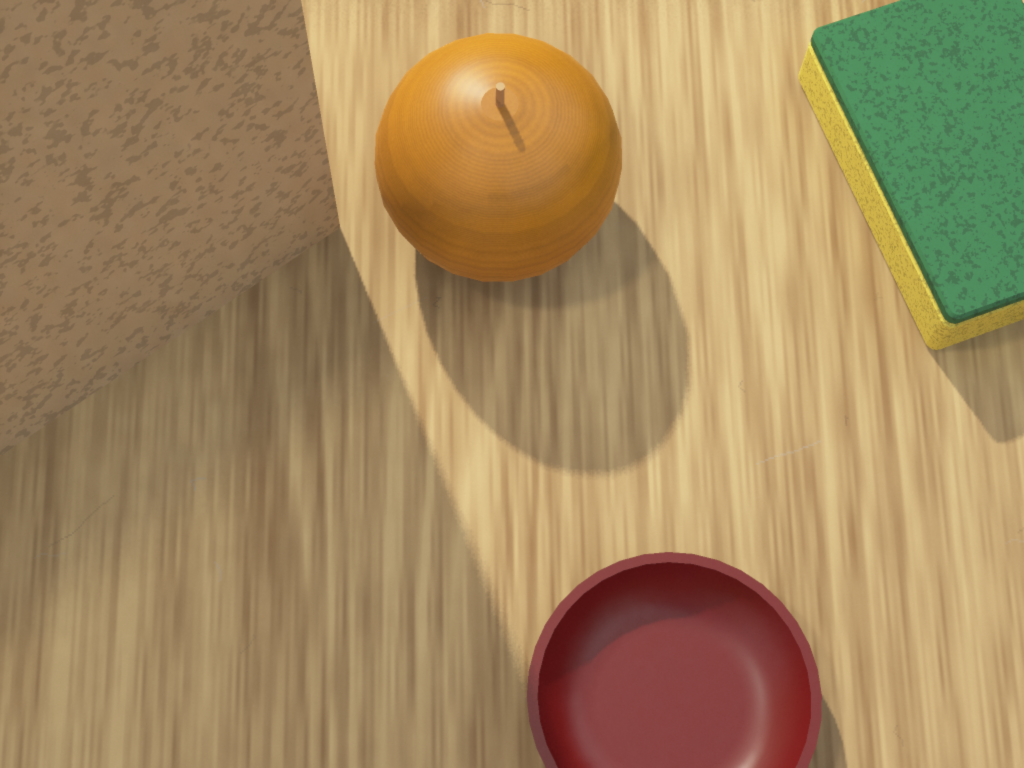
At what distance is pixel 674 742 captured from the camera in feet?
1.69

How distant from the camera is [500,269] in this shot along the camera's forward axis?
0.53m

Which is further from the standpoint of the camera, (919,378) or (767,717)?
(919,378)

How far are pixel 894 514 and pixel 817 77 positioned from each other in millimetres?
141

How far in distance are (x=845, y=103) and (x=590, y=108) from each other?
8.9 centimetres

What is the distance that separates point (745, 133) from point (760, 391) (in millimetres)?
88

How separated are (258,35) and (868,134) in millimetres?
203

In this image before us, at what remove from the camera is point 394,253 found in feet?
1.86

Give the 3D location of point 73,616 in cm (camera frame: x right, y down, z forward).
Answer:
(-12.8, 6.8, 52.7)

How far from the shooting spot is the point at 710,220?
572 mm

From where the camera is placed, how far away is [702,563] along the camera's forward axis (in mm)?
519

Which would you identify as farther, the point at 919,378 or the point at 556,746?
the point at 919,378

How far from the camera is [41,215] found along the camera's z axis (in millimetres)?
444

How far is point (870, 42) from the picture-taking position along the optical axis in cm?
56.1

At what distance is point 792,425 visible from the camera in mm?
550

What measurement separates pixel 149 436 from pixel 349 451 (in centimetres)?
6.1

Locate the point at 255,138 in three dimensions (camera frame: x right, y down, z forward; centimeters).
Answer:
(-6.9, -6.6, 48.4)

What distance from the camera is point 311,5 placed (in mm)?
595

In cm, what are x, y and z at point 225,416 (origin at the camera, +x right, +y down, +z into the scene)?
(-8.7, 1.0, 54.8)

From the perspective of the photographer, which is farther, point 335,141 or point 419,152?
point 335,141

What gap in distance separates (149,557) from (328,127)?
15.0 centimetres
